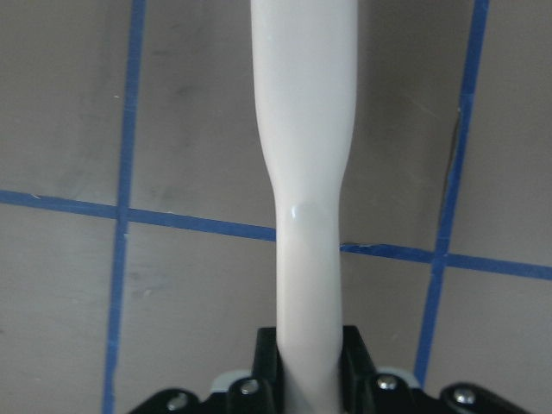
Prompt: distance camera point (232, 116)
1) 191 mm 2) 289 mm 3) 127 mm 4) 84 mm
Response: 2) 289 mm

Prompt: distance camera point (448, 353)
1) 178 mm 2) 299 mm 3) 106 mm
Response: 2) 299 mm

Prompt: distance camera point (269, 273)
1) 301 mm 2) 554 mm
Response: 1) 301 mm

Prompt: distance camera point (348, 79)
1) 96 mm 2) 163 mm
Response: 2) 163 mm

